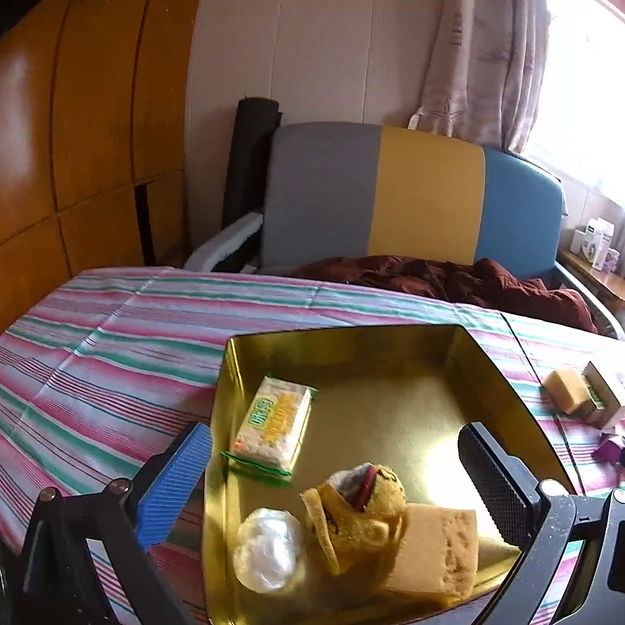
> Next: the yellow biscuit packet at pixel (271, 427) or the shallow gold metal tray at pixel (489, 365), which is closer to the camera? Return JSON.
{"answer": "yellow biscuit packet"}
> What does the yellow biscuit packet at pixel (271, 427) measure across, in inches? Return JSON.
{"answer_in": 2.2}
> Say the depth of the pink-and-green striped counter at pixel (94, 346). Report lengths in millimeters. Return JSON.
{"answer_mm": 334}
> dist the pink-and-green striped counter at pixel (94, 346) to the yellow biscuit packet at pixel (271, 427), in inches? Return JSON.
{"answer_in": 12.6}
